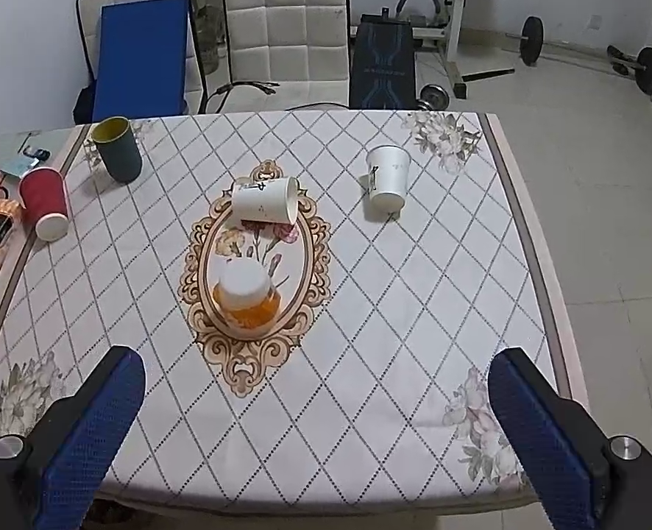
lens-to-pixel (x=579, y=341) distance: 133 centimeters
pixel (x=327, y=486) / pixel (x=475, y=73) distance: 237 centimeters
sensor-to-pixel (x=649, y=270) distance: 149 centimeters
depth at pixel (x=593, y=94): 220 centimeters
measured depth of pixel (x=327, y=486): 47 centimeters
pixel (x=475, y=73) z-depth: 227 centimeters
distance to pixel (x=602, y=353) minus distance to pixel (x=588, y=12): -89 centimeters
